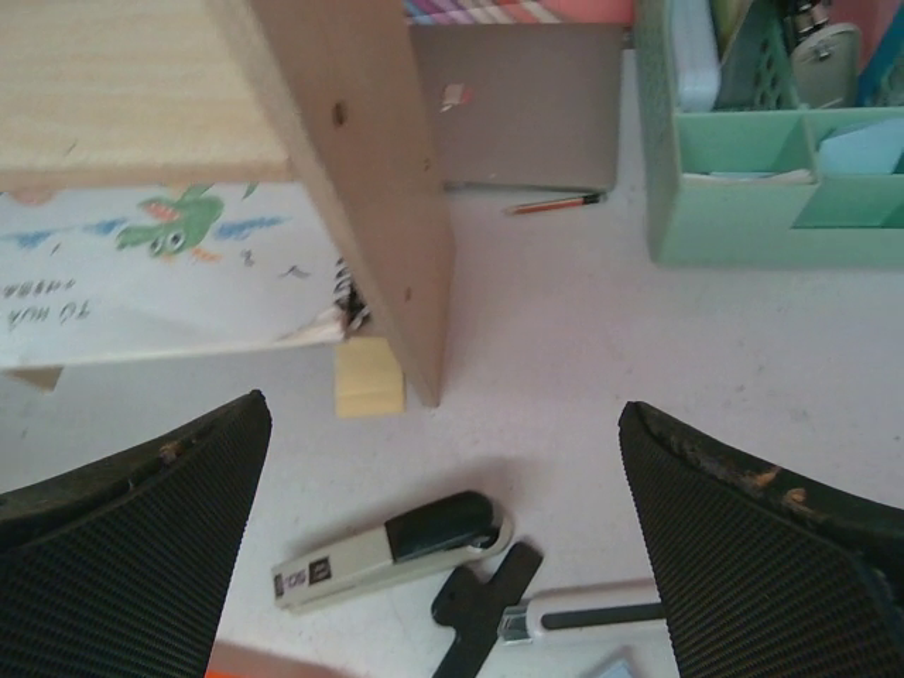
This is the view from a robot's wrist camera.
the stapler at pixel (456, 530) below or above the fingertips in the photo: below
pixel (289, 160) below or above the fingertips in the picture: above
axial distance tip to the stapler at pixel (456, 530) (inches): 1.5
